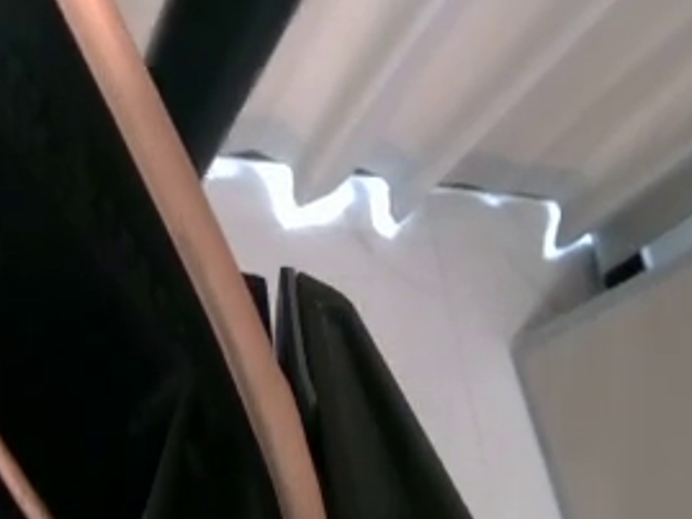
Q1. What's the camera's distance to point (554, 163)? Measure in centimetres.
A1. Roughly 159.1 cm

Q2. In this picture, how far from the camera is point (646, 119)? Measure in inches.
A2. Roughly 59.0 in

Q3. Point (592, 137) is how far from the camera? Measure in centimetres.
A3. Roughly 153.8 cm

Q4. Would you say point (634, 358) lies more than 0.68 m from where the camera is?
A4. Yep

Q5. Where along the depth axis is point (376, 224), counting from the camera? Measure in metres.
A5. Roughly 1.478 m

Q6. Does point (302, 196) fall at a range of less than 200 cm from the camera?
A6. Yep

